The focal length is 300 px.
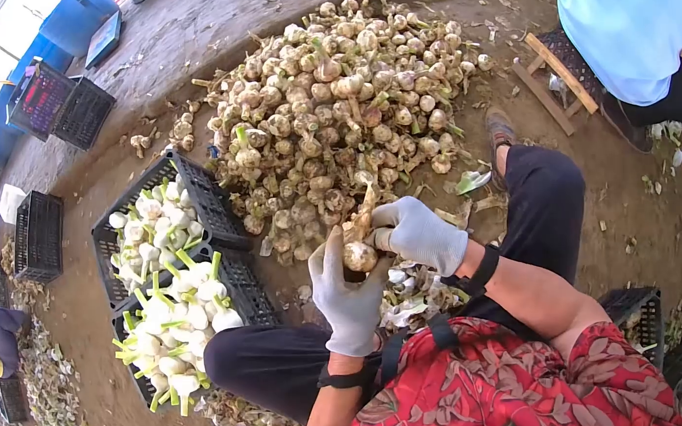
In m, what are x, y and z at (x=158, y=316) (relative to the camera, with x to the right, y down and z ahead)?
(-0.395, 0.239, 0.552)

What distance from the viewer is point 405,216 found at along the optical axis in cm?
33.1

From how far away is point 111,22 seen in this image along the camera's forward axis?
109.8cm

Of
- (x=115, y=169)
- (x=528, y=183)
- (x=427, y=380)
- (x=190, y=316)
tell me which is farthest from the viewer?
(x=115, y=169)

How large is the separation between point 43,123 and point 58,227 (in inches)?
20.34

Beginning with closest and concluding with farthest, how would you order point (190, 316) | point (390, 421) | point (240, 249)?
point (390, 421)
point (190, 316)
point (240, 249)

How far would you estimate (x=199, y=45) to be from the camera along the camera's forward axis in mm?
925

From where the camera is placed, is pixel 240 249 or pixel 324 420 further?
pixel 240 249

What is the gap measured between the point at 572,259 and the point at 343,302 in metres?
0.33

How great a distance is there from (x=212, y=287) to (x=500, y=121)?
31.29 inches

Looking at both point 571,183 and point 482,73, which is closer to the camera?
point 571,183

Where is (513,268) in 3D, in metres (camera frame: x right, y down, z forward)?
(0.197, 0.065, 0.298)

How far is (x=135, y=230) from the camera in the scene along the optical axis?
0.63 m

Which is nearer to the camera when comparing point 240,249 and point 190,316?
point 190,316

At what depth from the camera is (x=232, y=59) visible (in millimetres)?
912

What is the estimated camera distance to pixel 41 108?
2.138 ft

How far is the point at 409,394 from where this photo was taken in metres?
0.29

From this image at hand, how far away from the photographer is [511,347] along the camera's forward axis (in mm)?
291

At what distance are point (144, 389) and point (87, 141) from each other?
1.01m

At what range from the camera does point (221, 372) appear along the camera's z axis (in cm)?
37.7

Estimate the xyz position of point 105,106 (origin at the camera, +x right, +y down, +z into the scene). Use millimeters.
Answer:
(-1001, -449, 942)

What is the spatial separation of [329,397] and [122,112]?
124.8 cm

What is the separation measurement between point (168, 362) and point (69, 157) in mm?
1131
